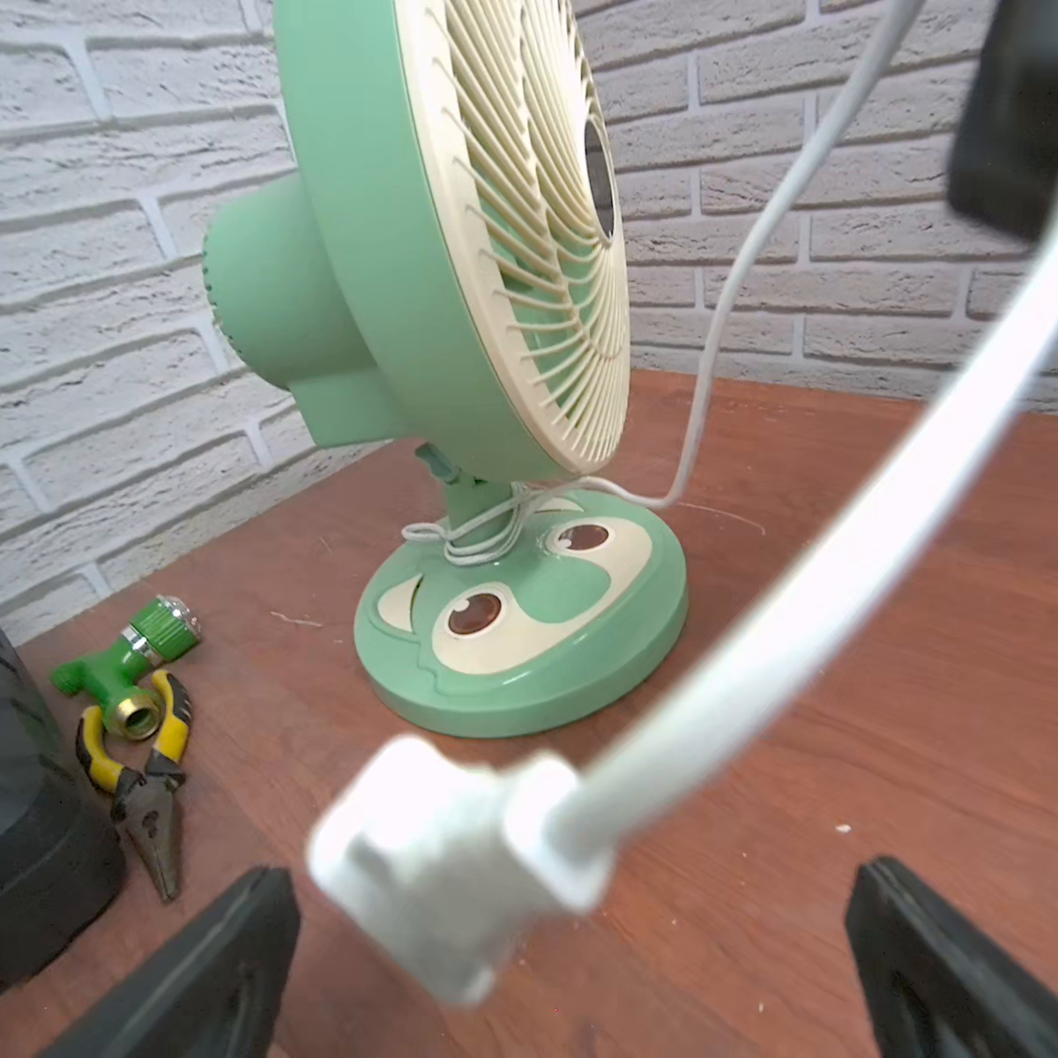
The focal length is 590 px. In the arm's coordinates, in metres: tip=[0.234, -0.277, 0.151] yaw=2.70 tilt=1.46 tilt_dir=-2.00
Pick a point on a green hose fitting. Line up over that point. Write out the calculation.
Green hose fitting: pixel (163, 629)
Spot straight below the gripper: below the picture
Gap right in the picture ≈ -0.289 m
Gap up in the picture ≈ 0.239 m
Picture right, in the arm's axes = (cos(yaw), sin(yaw)) = (cos(2.70), sin(2.70)) = (-0.904, 0.427)
Picture up, in the arm's axes = (-sin(yaw), cos(yaw)) = (-0.427, -0.904)
Move = gap right * picture right + gap up * picture up = -0.289 * (-0.904, 0.427) + 0.239 * (-0.427, -0.904) = (0.159, -0.339) m
Goal = tip + move = (0.234, -0.277) + (0.159, -0.339) = (0.393, -0.616) m
Distance to move = sqrt(0.159^2 + (-0.339)^2) = 0.374 m
Lined up before the move (within 0.02 m)? 0.374 >= 0.02, so no
